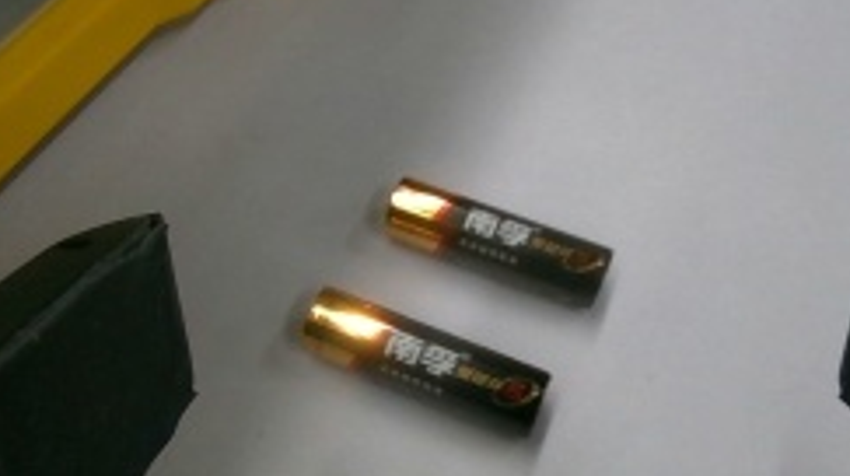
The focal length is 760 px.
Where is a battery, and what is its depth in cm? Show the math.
Pixel: (452, 225)
Endpoints: (391, 204), (602, 279)
Span in the image = √((602 − 391)² + (279 − 204)²) = 224 px
Actual span ≈ 4.8 cm
Depth = focal length × actual span ÷ span in the image = 760 × 4.8 ÷ 224 = 16.3 cm
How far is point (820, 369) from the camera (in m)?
0.166
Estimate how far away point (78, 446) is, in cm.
7.3
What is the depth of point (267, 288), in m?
0.164
